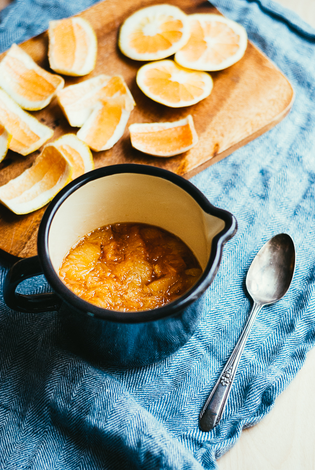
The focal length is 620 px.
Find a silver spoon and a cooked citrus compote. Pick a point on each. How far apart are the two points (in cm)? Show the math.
Silver spoon: at (262, 293), depth ≈ 43.2 cm
Cooked citrus compote: at (129, 267), depth ≈ 38.7 cm
Difference across the image ≈ 9.2 cm
Depth difference = 43.2 - 38.7 = 4.5 cm
Total distance = sqrt(difference across the image^2 + depth difference^2) = sqrt(9.2^2 + 4.5^2) = 10.2 cm
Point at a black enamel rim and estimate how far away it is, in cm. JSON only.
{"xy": [146, 313], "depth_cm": 33.3}
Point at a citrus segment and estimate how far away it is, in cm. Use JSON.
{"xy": [173, 83], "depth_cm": 51.7}
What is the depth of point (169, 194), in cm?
38.3
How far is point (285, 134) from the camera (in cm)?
52.0
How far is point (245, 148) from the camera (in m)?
0.510
